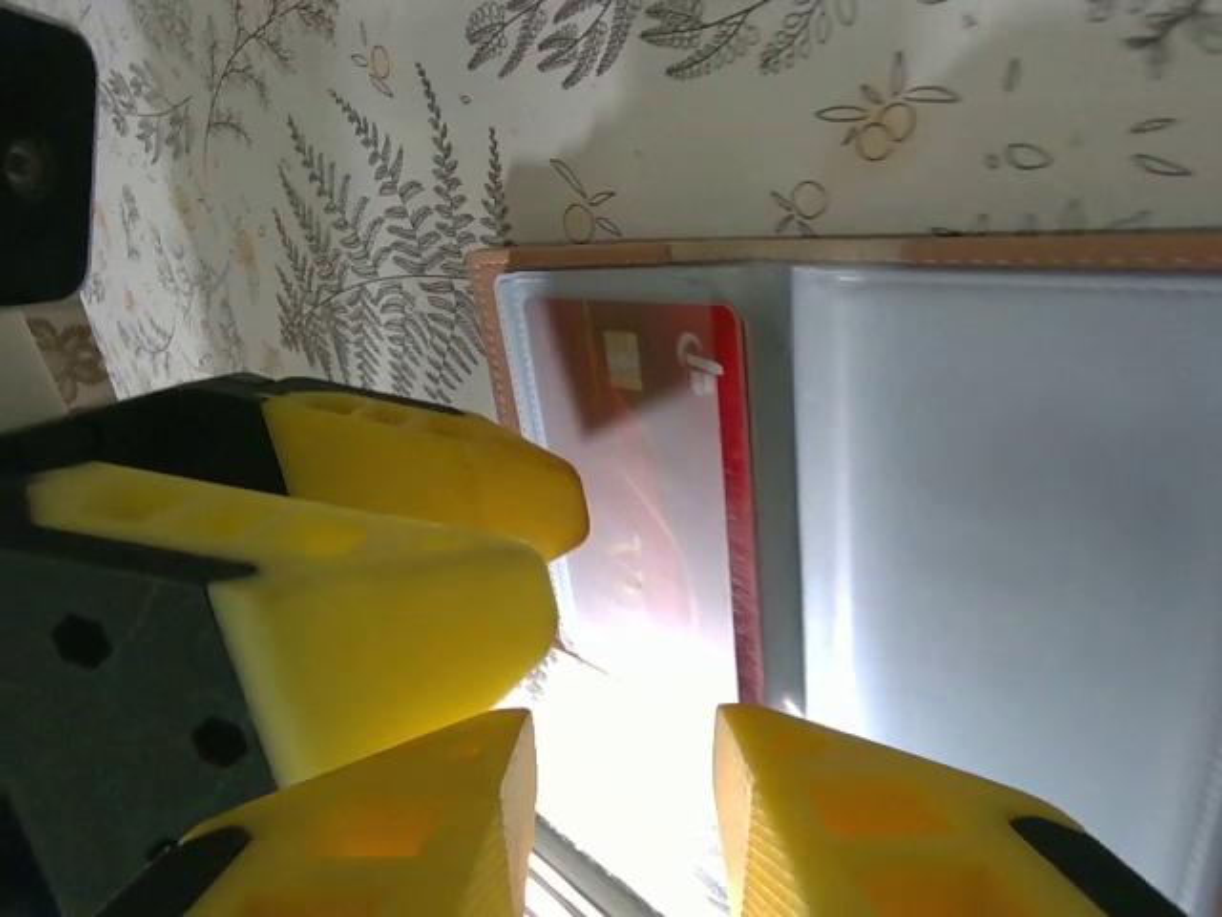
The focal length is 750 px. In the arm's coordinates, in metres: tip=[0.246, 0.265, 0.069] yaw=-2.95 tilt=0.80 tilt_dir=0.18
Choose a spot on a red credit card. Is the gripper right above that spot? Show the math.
Red credit card: at (650, 478)
Where the gripper would land: (851, 566)
Gap right in the picture ≈ -0.045 m
Gap up in the picture ≈ 0.003 m
Picture right, in the arm's axes = (cos(yaw), sin(yaw)) = (cos(-2.95), sin(-2.95)) = (-0.982, -0.190)
Picture up, in the arm's axes = (-sin(yaw), cos(yaw)) = (0.190, -0.982)
Move = gap right · picture right + gap up · picture up = -0.045 · (-0.982, -0.190) + 0.003 · (0.190, -0.982) = (0.045, 0.006) m
New position = tip + move = (0.246, 0.265) + (0.045, 0.006) = (0.291, 0.271) m
Distance to move = √(0.045² + 0.006²) = 0.045 m
Lined up (within 0.02 m)? 0.045 ≥ 0.02, so no
